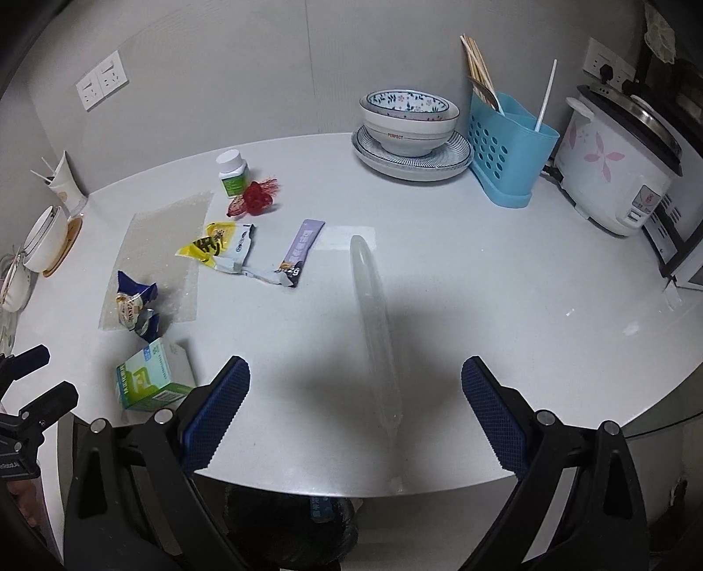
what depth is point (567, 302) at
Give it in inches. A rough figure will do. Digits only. 10
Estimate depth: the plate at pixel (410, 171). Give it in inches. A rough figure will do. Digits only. 13
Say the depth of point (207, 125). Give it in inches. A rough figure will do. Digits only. 16
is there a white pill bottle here Yes
